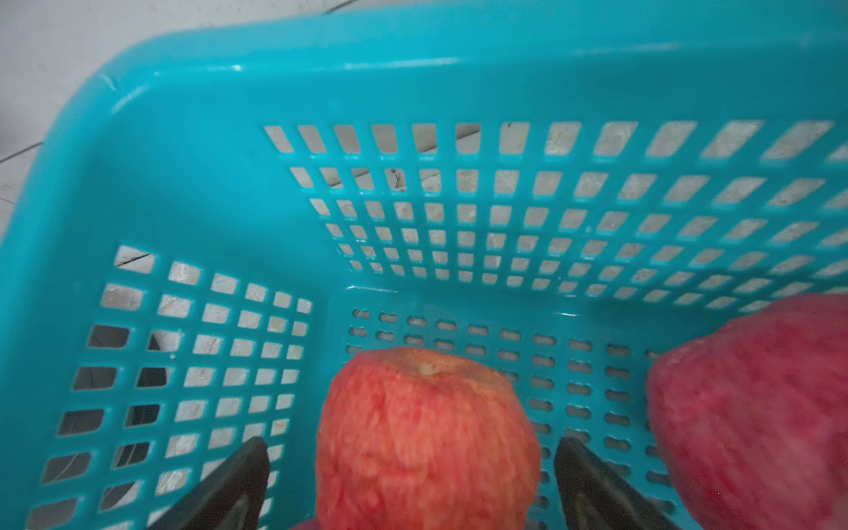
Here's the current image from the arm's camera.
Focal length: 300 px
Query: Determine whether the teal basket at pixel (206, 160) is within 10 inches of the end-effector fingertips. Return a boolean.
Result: true
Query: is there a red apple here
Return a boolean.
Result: true
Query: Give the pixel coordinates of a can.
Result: The camera can't see the can from here.
